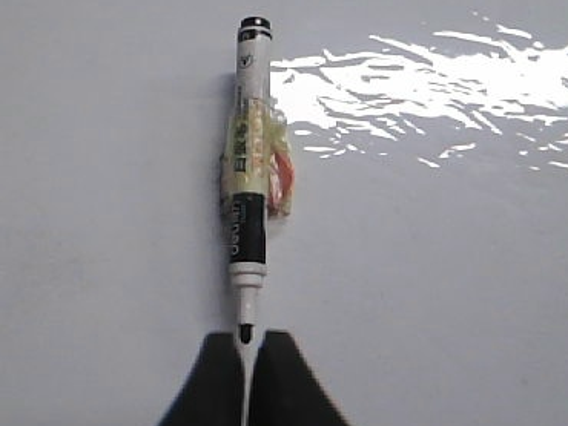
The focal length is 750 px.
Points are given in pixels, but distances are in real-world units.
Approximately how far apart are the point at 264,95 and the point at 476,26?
0.117 metres

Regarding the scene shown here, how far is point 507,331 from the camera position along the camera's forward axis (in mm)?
311

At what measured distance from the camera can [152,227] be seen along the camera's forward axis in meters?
0.314

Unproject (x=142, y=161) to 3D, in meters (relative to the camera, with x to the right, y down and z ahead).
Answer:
(-0.061, -0.022, 0.324)

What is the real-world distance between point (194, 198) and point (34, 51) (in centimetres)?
10.3

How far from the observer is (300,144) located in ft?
1.089

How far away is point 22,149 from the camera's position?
0.321 metres

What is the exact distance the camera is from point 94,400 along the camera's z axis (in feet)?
0.949

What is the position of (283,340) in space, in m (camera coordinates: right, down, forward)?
(0.000, 0.019, 0.111)

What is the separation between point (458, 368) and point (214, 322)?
97 millimetres

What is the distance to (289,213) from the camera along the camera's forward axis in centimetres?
31.7

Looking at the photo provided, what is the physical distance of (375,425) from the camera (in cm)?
29.5

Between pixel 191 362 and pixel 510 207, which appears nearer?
pixel 191 362

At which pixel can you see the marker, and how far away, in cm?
(246,180), 29.8 cm

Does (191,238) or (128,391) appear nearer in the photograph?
(128,391)

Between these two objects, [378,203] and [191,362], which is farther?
[378,203]

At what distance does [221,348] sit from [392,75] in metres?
0.260

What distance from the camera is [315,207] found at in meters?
0.322
